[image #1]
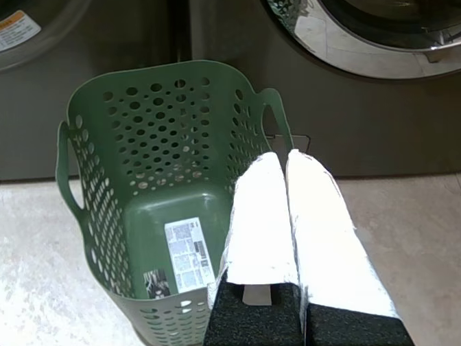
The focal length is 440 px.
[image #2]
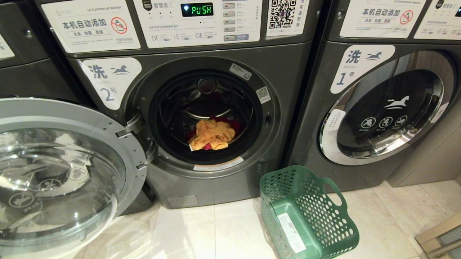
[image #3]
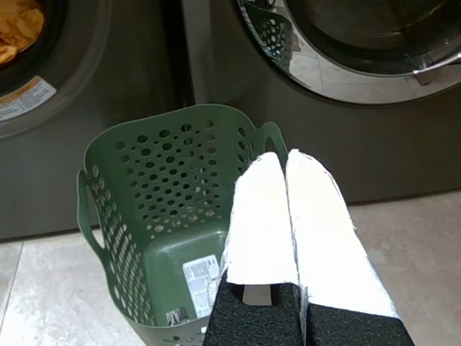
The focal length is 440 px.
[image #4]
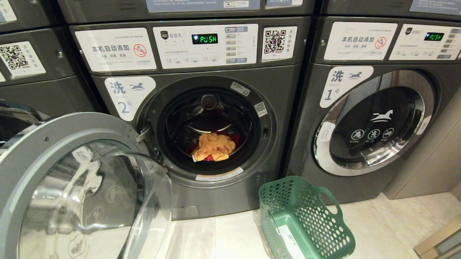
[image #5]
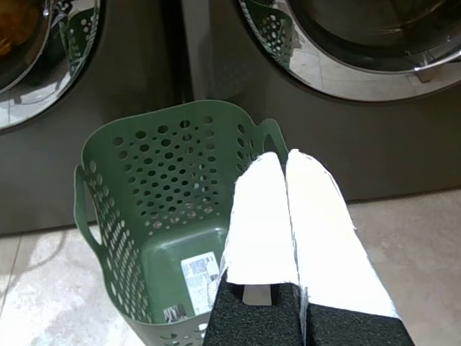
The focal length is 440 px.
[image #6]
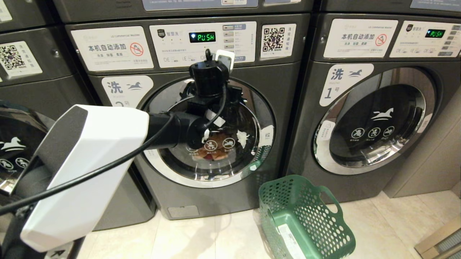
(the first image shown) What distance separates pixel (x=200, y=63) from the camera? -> The camera is 70.9 centimetres from pixel (x=200, y=63).
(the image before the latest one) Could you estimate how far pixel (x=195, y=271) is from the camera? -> Depth: 89.1 centimetres.
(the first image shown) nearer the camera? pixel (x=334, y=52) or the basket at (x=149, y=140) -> Pixel (x=334, y=52) is in front.
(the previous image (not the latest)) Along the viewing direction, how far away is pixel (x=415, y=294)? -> The depth is 83.6 centimetres.
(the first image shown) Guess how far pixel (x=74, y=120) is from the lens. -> Close to 66.0 centimetres.
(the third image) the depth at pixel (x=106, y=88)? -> Roughly 74.6 centimetres from the viewpoint.
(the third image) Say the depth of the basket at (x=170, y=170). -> I'd say 83.4 centimetres.
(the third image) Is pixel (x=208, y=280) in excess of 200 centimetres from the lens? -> no
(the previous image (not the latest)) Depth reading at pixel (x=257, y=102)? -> Estimated at 77.2 centimetres.
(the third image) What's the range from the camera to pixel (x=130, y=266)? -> It's about 79.1 centimetres away.
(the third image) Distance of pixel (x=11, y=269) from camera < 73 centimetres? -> no
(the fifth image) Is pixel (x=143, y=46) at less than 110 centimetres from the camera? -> yes
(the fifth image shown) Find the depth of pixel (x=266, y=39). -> 67.6 centimetres from the camera.
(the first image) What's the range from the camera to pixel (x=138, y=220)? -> It's roughly 88.4 centimetres from the lens.
